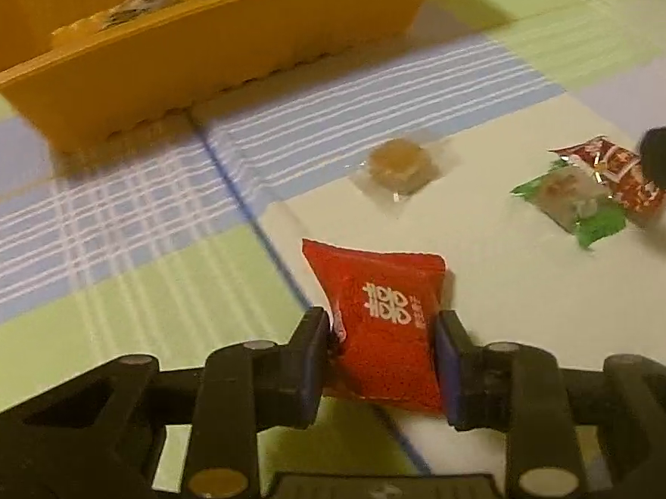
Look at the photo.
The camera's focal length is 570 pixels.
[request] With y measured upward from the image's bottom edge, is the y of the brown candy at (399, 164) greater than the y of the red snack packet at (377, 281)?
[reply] Yes
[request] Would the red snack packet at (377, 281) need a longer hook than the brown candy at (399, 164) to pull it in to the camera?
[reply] No
